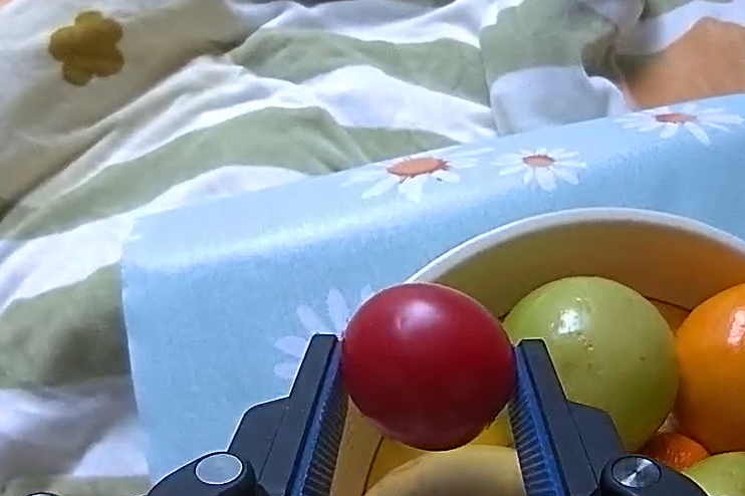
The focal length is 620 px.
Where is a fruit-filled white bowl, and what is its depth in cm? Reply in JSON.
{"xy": [671, 259], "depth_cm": 19.5}
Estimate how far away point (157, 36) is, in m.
0.48
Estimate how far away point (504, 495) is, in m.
0.12
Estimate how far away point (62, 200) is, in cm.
41.3
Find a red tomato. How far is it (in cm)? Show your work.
Position in the image: (425, 363)
Edge pixels: (361, 306), (491, 419)
Apparent size = √((491 - 361)² + (419 - 306)²) = 172 px
Actual size ≈ 3.1 cm
Depth = focal length · actual size / apparent size = 620 · 3.1 / 172 = 11.2 cm
